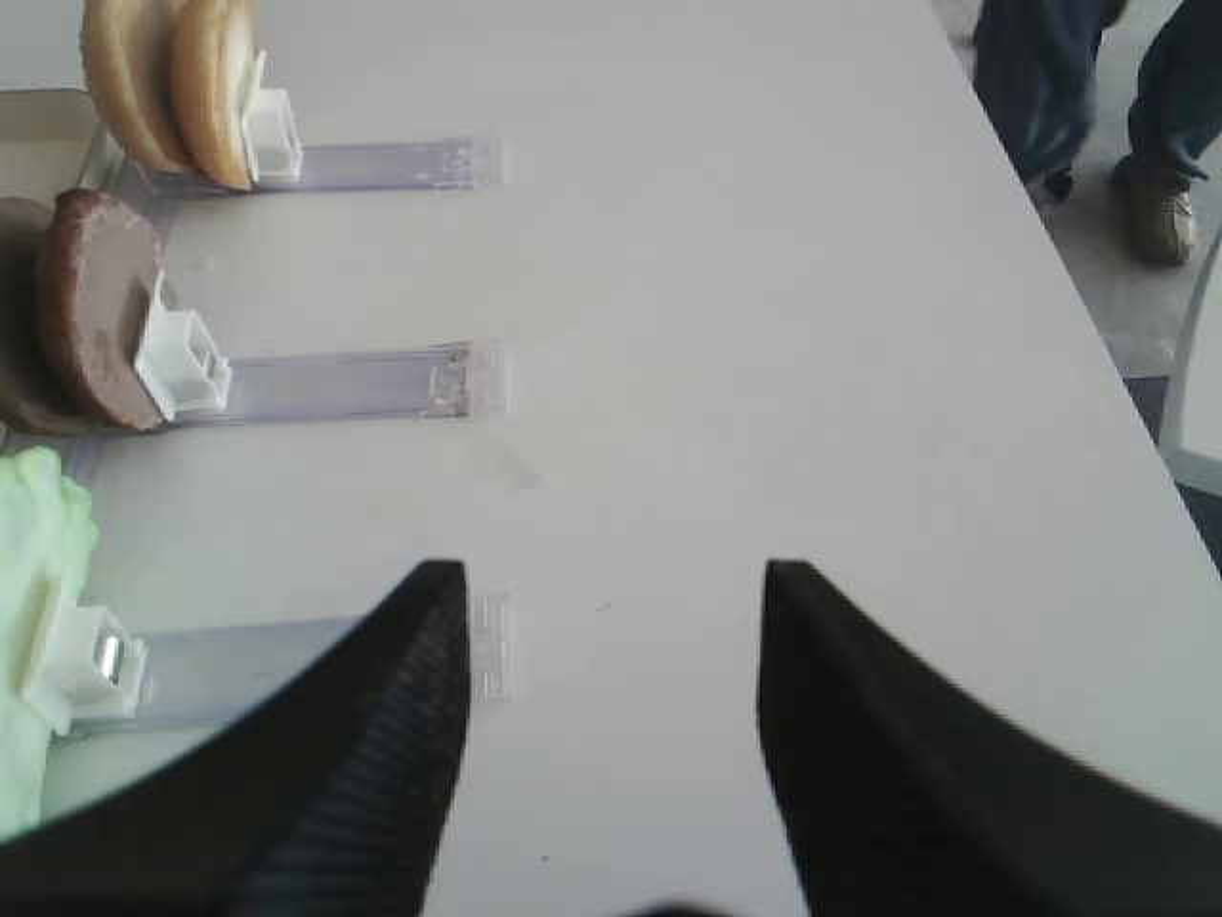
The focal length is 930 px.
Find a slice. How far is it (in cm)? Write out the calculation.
Location: (100, 266)
Edge pixels: (98, 193), (100, 415)
Span in the image = sqrt((100 - 98)^2 + (415 - 193)^2) = 222 px
Real span: about 6.9 cm
Depth = focal length * real span / span in the image = 930 * 6.9 / 222 = 28.9 cm
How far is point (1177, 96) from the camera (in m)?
1.421
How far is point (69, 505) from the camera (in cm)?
28.1
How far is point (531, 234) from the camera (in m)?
0.424
